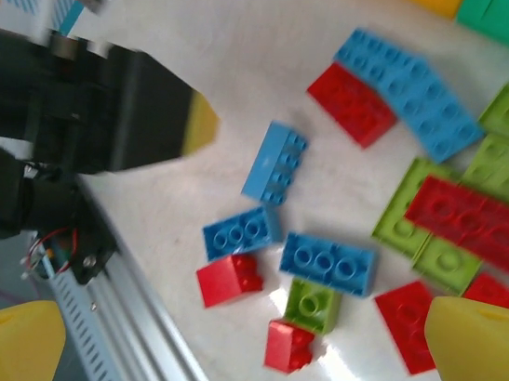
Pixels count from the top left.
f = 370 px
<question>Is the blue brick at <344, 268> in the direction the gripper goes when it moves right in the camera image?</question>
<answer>Yes</answer>
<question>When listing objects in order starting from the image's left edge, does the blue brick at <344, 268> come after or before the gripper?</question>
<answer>After</answer>
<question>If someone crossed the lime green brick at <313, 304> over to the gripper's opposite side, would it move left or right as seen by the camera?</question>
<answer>Left</answer>
